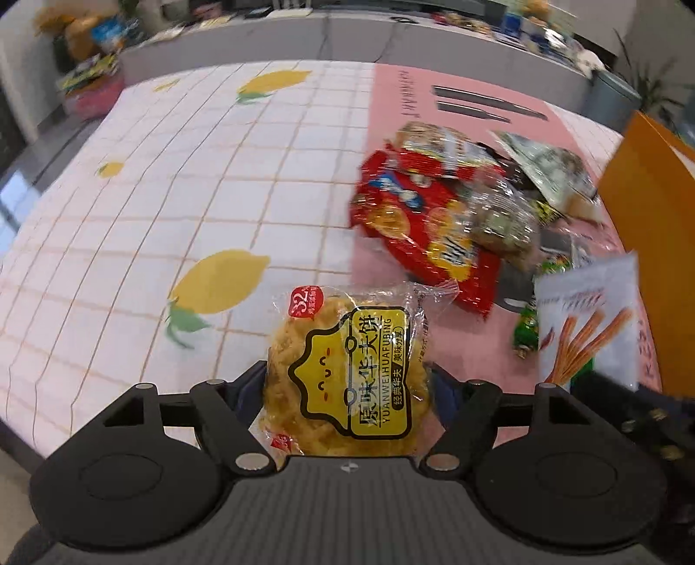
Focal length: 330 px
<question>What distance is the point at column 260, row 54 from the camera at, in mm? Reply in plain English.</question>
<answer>The estimated depth of the point at column 260, row 54 from the camera is 1146 mm.</answer>
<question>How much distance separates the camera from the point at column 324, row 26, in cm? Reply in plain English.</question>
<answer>The depth of the point at column 324, row 26 is 103.1 cm.</answer>
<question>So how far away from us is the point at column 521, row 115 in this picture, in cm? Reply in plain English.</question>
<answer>The estimated depth of the point at column 521, row 115 from the camera is 34.6 cm.</answer>
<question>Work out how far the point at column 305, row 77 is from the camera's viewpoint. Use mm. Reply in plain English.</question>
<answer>Relative to the camera, the point at column 305, row 77 sits at a depth of 369 mm.</answer>
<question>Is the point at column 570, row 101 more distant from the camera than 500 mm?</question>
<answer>Yes</answer>
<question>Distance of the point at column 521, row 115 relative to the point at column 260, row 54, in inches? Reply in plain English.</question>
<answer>The distance from the point at column 260, row 54 to the point at column 521, row 115 is 51.9 in.</answer>
